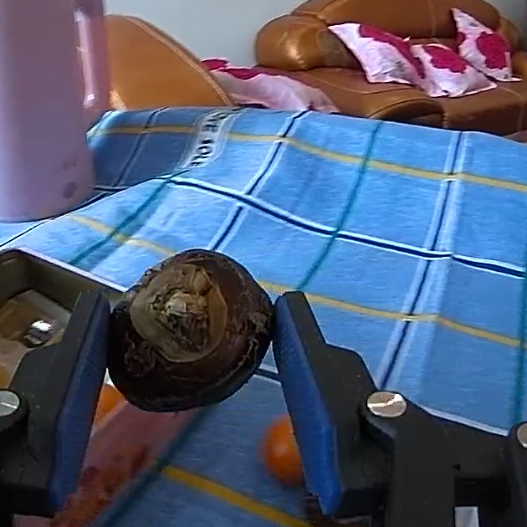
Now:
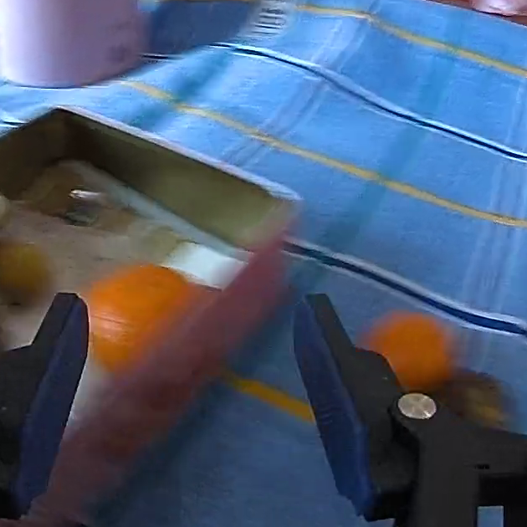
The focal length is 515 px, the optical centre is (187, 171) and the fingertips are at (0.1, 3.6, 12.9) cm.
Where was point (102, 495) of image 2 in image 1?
out of view
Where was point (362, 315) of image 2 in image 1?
[272, 411]
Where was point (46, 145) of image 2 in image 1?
[5, 280]
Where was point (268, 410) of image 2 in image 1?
[192, 492]
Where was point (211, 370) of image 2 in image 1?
[143, 463]
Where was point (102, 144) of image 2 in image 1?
[51, 277]
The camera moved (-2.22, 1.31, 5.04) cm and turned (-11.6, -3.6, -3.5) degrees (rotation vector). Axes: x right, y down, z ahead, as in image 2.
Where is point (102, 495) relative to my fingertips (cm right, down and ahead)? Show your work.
In image 1: out of view, so can't triangulate
Depth by eye ≈ 14.1 cm
Right of the camera ≈ -2.7 cm
Down from the camera ≈ 10.5 cm
Offset = (right, down, depth) - fingertips = (-2.7, 10.5, 14.1) - (0.1, 3.6, 12.9) = (-2.8, 6.9, 1.2) cm
If I closed now, would that point be between the fingertips? no
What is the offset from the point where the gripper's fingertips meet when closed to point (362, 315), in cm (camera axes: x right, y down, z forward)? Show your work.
In image 1: (272, 411)
Lens distortion: too large to triangulate
Depth by eye ≈ 20.0 cm
Right of the camera ≈ 7.3 cm
Down from the camera ≈ 6.0 cm
Offset = (right, down, depth) - fingertips = (7.3, 6.0, 20.0) - (0.1, 3.6, 12.9) = (7.2, 2.4, 7.1) cm
If I closed now, would that point be between the fingertips? no
